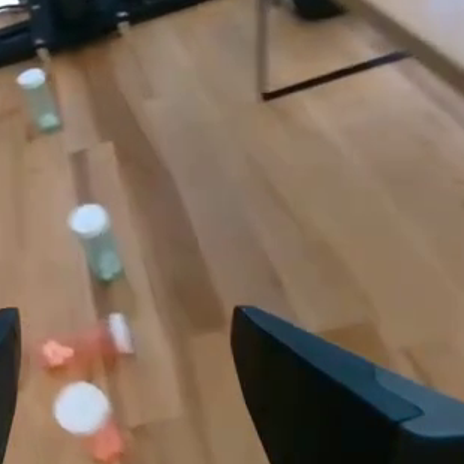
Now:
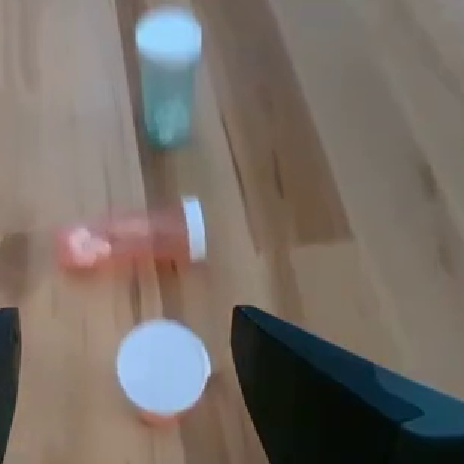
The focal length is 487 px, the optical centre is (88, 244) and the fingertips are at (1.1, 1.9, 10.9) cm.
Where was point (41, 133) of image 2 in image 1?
[27, 282]
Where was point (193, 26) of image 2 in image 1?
[105, 213]
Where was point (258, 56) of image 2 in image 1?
[167, 217]
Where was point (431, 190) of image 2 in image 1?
[281, 290]
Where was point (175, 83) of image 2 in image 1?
[104, 243]
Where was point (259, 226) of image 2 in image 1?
[167, 325]
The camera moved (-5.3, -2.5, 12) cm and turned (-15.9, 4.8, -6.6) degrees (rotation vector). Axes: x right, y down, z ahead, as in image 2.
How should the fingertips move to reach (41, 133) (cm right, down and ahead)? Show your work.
Same point in image 1: (27, 282)
Lens distortion: small
Corrected for the turn = (27, 282) rotated by (15.9, -4.8, 6.6) degrees = (-13, 135)
Disparity in x = -13 - 41 = -54 px
Pixels from centre = -13 - 88 = -101 px
Depth = (focal length * move right - pixels from centre * move ahead) / disparity = (487 * (-5.3) - (-101) * 12) / (-54) = (-2581.1 - (-1212)) / (-54) = -1369.1 / (-54) = 25.4 cm
Right of the camera = (x - centre x) * depth / focal length = (41 - 88) * 25.4 / 487 = -2.5 cm
Down from the camera = (y - centre y) * depth / focal length = (133 - 244) * 25.4 / 487 = -5.8 cm
Offset = (right, down, depth) - fingertips = (-2.5, -5.8, 25.4) - (1.1, 1.9, 10.9) = (-3.6, -7.7, 14.5) cm
Is that point where the fingertips would close? no
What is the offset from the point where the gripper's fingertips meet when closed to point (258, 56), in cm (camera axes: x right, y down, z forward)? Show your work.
Same point in image 1: (167, 217)
Lens distortion: small
Corrected for the turn = (167, 217) rotated by (15.9, -4.8, 6.6) degrees = (139, 84)
Disparity in x = 139 - 258 = -119 px
Pixels from centre = 139 - 88 = 51 px
Depth = (focal length * move right - pixels from centre * move ahead) / disparity = (487 * (-5.3) - 51 * 12) / (-119) = (-2581.1 - 612) / (-119) = -3193.1 / (-119) = 26.8 cm
Right of the camera = (x - centre x) * depth / focal length = (258 - 88) * 26.8 / 487 = 9.4 cm
Down from the camera = (y - centre y) * depth / focal length = (56 - 244) * 26.8 / 487 = -10.3 cm
Offset = (right, down, depth) - fingertips = (9.4, -10.3, 26.8) - (1.1, 1.9, 10.9) = (8.3, -12.2, 15.9) cm
Is that point where the fingertips would close? no
